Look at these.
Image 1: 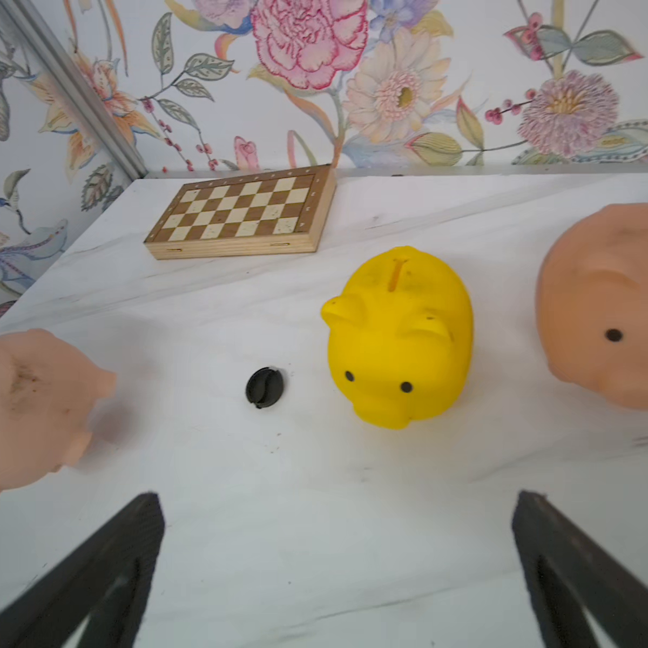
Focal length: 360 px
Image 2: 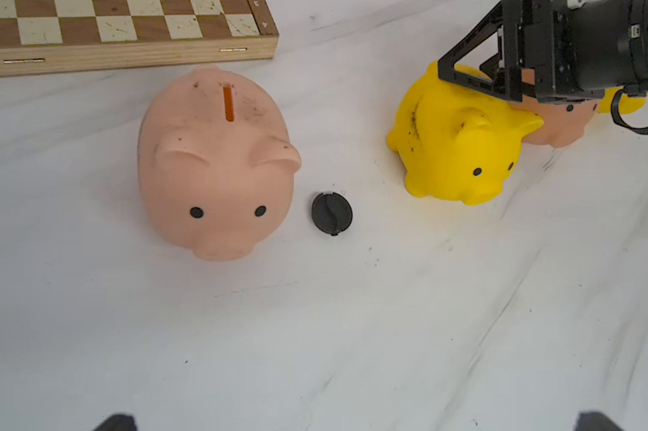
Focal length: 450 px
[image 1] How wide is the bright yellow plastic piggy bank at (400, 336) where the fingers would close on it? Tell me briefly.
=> Approximately 10cm.
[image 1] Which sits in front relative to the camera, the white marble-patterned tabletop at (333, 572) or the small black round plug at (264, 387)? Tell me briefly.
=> The white marble-patterned tabletop, by the look of it.
